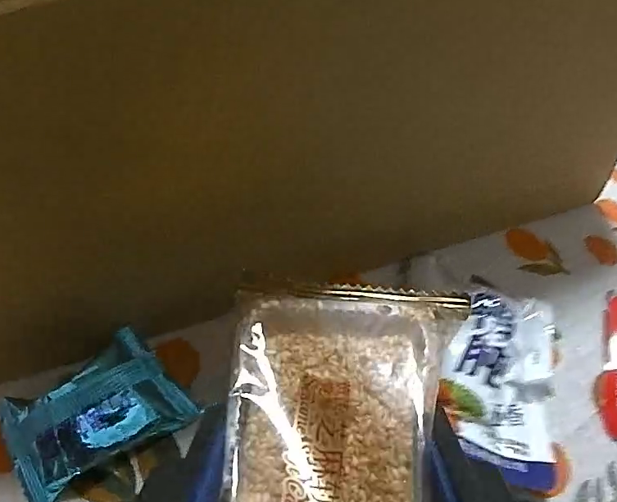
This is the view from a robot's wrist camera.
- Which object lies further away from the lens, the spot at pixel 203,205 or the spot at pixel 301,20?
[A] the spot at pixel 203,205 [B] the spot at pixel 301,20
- A
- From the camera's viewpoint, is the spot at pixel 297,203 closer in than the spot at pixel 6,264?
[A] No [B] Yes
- A
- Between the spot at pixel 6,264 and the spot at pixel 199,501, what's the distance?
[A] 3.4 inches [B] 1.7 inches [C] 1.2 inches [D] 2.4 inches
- A
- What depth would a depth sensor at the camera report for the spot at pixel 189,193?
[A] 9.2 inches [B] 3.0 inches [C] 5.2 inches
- C
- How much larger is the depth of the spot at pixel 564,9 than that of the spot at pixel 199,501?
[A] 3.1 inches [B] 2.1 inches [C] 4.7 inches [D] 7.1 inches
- B
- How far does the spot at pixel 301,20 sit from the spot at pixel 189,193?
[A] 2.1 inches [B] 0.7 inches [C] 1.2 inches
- A
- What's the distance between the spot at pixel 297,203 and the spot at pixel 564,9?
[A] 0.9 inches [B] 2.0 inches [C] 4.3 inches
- C
